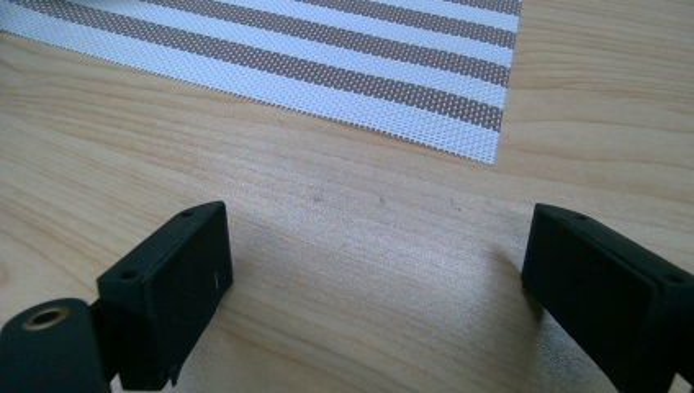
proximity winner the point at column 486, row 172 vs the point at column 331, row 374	the point at column 331, row 374
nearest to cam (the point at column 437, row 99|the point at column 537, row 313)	the point at column 537, row 313
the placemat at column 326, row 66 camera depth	140 mm
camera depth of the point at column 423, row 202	112 mm
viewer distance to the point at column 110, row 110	130 mm
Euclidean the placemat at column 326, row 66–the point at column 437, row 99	45 mm
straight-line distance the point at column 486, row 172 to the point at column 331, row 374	78 mm
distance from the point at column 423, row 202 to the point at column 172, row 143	87 mm
